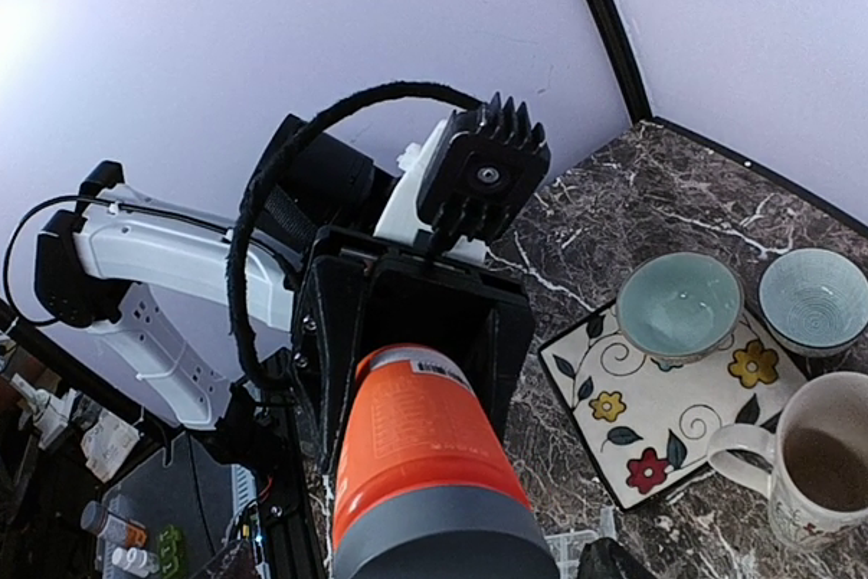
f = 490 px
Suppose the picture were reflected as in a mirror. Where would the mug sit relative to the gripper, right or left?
Left
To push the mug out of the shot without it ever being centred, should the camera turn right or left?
Left
